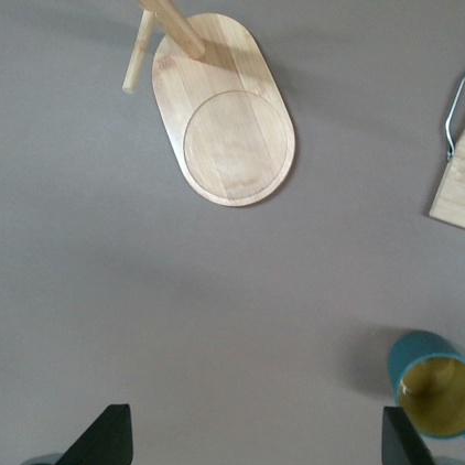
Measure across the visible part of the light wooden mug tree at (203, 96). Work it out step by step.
Physical size ≈ 13.3 cm
Opposite edges: (164, 124), (262, 56)
Size in the image = √((262 − 164)² + (124 − 56)²) = 119 px
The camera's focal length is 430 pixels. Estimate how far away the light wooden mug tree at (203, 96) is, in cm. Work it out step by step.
Depth = focal length × physical size ÷ size in the image = 430 × 13.3 ÷ 119 = 48.1 cm
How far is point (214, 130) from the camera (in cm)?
48.2
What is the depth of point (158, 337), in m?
0.526
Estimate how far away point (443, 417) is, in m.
0.423
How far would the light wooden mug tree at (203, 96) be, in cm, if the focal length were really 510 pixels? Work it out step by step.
Depth = focal length × physical size ÷ size in the image = 510 × 13.3 ÷ 119 = 57.0 cm
